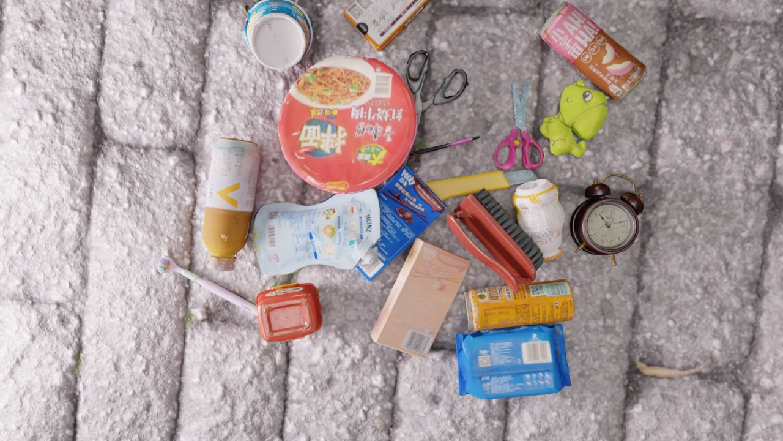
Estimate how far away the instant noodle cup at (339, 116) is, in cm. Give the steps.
Opposite edges: (277, 124), (417, 124)
True size across the view: about 19.6 cm
Size in pixels = 417 - 277 = 140 px
Focal length: about 560 px
Depth = focal length * true size / size in pixels = 560 * 19.6 / 140 = 78.4 cm
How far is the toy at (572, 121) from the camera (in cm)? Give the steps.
Opposite edges: (595, 89), (552, 153)
True size across the view: about 10.7 cm
Size in pixels = sqrt((595 - 552)^2 + (153 - 89)^2) = 77 px
Depth = focal length * true size / size in pixels = 560 * 10.7 / 77 = 77.8 cm
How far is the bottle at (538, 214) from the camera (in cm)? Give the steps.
Opposite edges: (531, 180), (551, 260)
True size across the view: about 11.3 cm
Size in pixels = sqrt((551 - 531)^2 + (260 - 180)^2) = 82 px
Depth = focal length * true size / size in pixels = 560 * 11.3 / 82 = 77.2 cm
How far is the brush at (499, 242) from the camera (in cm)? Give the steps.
Opposite edges: (460, 202), (533, 281)
True size across the view: about 14.8 cm
Size in pixels = sqrt((533 - 460)^2 + (281 - 202)^2) = 108 px
Depth = focal length * true size / size in pixels = 560 * 14.8 / 108 = 76.7 cm
